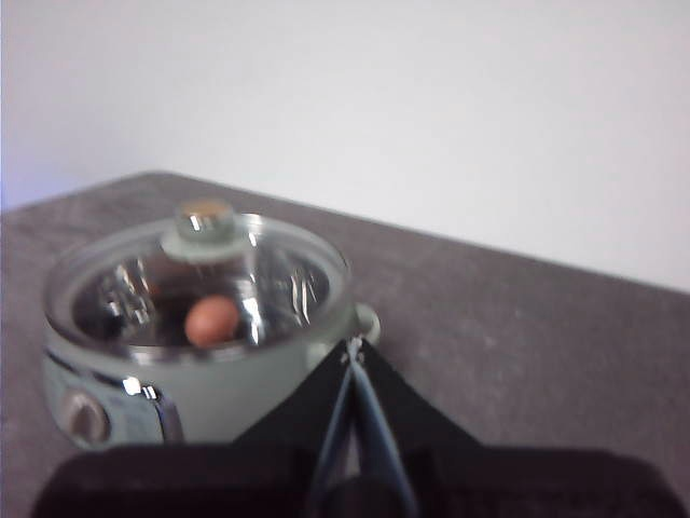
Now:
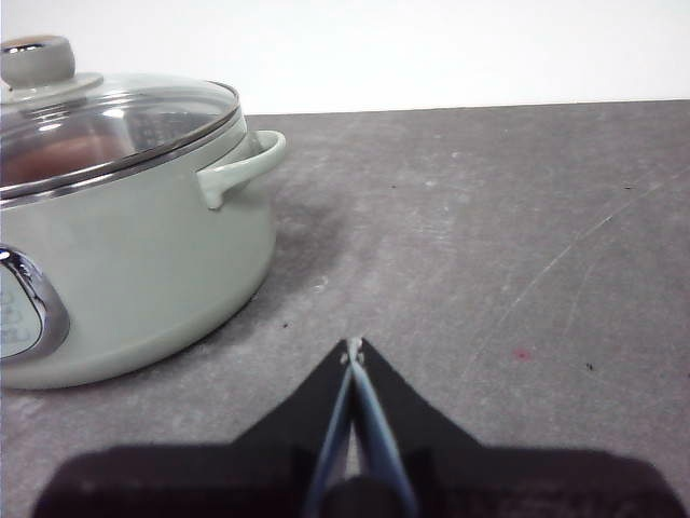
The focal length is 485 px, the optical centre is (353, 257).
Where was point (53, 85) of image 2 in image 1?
[212, 245]
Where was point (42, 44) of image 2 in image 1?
[215, 215]
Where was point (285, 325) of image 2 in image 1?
hidden
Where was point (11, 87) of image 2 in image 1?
[183, 242]
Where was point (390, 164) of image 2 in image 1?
[457, 307]
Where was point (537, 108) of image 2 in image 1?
[605, 277]
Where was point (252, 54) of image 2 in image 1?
[355, 164]
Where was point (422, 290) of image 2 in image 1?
hidden
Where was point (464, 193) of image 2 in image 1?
[518, 363]
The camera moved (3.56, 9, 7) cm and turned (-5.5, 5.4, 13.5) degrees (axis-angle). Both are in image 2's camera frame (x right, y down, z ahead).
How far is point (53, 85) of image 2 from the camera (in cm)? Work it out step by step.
Match in image 1: (212, 245)
Lens distortion: small
Without the rotation = (212, 245) rotated by (5.5, -5.4, -13.5) degrees = (156, 238)
Disparity in y = 238 - 85 = 153 px
Pixels from centre = 238 - 257 = -19 px
Depth = (focal length * move down - pixels from centre * move ahead) / disparity = (485 * 9 - (-19) * 7) / 153 = (4365 - (-133)) / 153 = 4498 / 153 = 29.4 cm
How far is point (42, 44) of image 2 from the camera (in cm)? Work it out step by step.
Match in image 1: (215, 215)
Lens distortion: small
Without the rotation = (215, 215) rotated by (5.5, -5.4, -13.5) degrees = (151, 206)
Disparity in y = 206 - 44 = 162 px
Pixels from centre = 206 - 257 = -51 px
Depth = (focal length * move down - pixels from centre * move ahead) / disparity = (485 * 9 - (-51) * 7) / 162 = (4365 - (-357)) / 162 = 4722 / 162 = 29.1 cm
